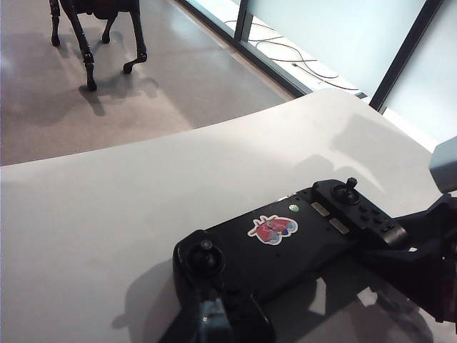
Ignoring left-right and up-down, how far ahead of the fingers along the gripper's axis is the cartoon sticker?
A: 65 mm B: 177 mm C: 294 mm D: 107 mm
B
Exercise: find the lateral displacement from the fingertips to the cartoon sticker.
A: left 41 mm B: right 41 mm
B
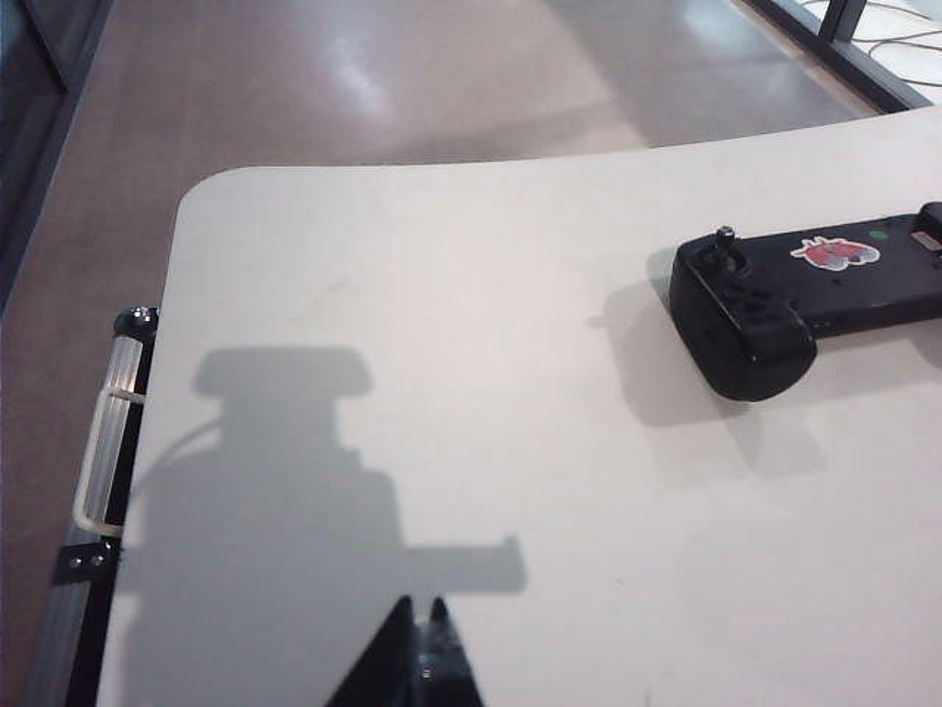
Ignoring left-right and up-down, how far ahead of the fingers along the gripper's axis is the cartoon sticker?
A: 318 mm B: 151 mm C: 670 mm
A
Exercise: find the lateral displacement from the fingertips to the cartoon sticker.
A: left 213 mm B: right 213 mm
B
